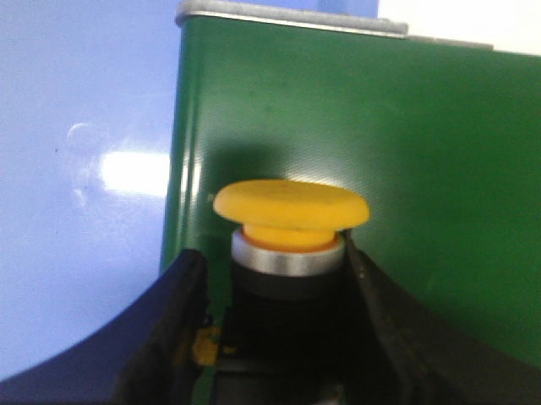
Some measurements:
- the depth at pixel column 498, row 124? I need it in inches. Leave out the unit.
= 5.9
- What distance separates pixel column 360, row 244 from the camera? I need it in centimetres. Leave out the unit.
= 14.8
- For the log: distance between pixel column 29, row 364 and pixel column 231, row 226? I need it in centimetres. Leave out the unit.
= 14.4
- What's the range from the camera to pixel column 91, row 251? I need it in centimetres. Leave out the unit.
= 20.9
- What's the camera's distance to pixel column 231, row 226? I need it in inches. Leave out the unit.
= 5.7
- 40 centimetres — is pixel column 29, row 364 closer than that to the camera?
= yes
